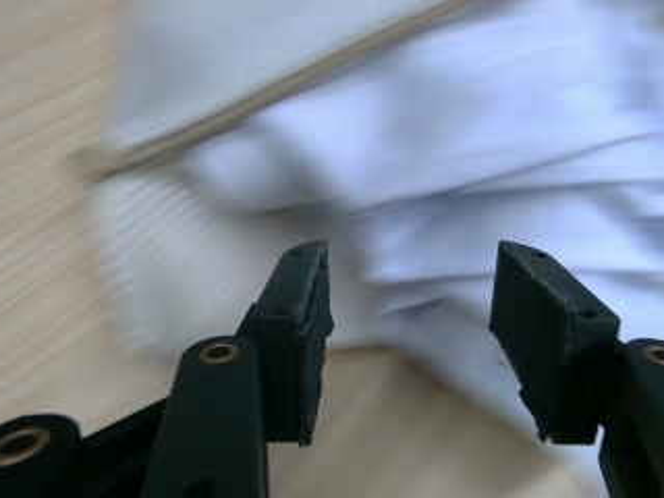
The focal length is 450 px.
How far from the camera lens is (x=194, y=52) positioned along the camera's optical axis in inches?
8.60

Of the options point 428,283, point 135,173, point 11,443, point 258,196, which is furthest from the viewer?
point 135,173

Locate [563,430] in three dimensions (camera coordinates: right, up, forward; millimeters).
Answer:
(39, -30, 72)

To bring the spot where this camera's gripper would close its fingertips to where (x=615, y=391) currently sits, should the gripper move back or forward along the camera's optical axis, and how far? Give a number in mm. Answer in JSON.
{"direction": "back", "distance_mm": 46}

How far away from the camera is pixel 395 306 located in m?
0.154

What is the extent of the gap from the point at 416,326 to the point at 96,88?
0.594 ft

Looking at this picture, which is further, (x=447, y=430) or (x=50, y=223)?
(x=50, y=223)

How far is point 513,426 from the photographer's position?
0.501 feet

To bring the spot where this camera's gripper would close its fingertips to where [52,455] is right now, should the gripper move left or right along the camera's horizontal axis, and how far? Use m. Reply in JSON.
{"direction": "left", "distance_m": 0.054}

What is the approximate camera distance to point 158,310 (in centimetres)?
16.8

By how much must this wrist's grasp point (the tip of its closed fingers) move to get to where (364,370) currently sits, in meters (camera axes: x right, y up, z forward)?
(-0.008, -0.036, 0.048)

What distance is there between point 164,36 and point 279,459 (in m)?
0.202

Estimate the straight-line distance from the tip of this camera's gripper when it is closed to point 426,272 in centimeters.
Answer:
3.3

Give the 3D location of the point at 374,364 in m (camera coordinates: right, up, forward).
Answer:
(0.016, -0.042, 0.162)

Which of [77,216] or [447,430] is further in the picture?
[77,216]

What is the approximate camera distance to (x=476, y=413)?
154mm

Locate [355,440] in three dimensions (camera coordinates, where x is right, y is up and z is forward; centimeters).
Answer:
(0.8, -6.4, 15.0)

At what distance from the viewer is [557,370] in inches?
2.79

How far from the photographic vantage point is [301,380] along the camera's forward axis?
7.4 cm

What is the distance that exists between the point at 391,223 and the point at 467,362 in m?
0.056

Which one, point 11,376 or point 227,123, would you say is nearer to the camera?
point 11,376

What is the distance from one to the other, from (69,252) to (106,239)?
0.013 metres

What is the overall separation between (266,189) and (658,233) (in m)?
0.156

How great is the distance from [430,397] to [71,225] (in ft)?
0.494

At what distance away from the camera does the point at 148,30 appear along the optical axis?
23.4 cm

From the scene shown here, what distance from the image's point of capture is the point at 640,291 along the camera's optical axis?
0.165m

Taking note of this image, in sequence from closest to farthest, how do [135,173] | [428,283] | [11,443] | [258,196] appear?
[11,443], [428,283], [258,196], [135,173]
